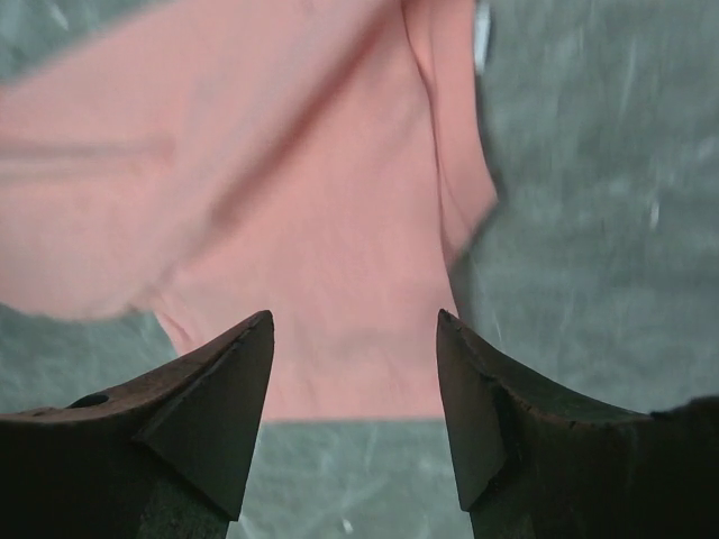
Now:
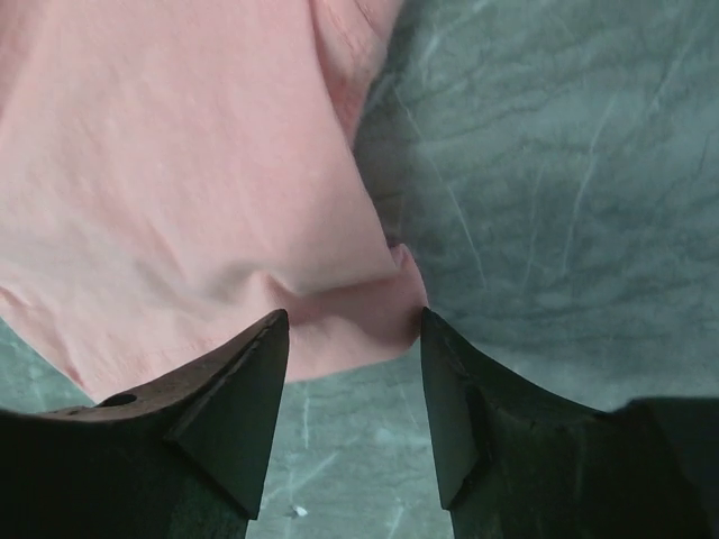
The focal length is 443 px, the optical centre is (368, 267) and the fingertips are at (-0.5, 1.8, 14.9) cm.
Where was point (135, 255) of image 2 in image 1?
[296, 312]
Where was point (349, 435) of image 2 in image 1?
[399, 462]
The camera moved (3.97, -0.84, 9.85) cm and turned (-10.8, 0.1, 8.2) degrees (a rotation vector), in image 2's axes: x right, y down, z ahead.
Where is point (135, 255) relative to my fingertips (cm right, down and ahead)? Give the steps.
Same point in image 1: (296, 312)
Lens distortion: small
With the camera's turn undone = (296, 312) rotated by (10.8, -0.1, -8.2) degrees = (297, 238)
Parallax in x = 297 - 135 = 162 px
Pixels from centre = 297 - 368 = -71 px
Depth = (focal length · move right - pixels from centre · move ahead) / parallax = (443 · 3.97 - (-71) · 9.85) / 162 = (1758.71 - (-699.35)) / 162 = 2458.06 / 162 = 15.2 cm
Right of the camera = (x - centre x) · depth / focal length = (135 - 368) · 15.2 / 443 = -8.0 cm
Down from the camera = (y - centre y) · depth / focal length = (255 - 267) · 15.2 / 443 = -0.4 cm
From the fingertips = (right, down, depth) - fingertips = (-8.0, -0.4, 15.2) - (-0.5, 1.8, 14.9) = (-7.5, -2.2, 0.3) cm
Would the fingertips close on that exact spot? no
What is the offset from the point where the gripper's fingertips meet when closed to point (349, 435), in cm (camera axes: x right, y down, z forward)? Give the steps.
Same point in image 1: (399, 462)
Lens distortion: small
With the camera's turn undone = (399, 462) rotated by (10.8, -0.1, -8.2) degrees = (416, 363)
Parallax in y = 363 - 435 = -72 px
Pixels from centre = 363 - 267 = 96 px
Depth = (focal length · move down - pixels from centre · move ahead) / parallax = (443 · (-0.84) - 96 · 9.85) / (-72) = (-372.12 - 945.6) / (-72) = -1317.72 / (-72) = 18.3 cm
Right of the camera = (x - centre x) · depth / focal length = (349 - 368) · 18.3 / 443 = -0.8 cm
Down from the camera = (y - centre y) · depth / focal length = (435 - 267) · 18.3 / 443 = 6.9 cm
From the fingertips = (right, down, depth) - fingertips = (-0.8, 6.9, 18.3) - (-0.5, 1.8, 14.9) = (-0.3, 5.1, 3.4) cm
Would the fingertips close on that exact spot? no
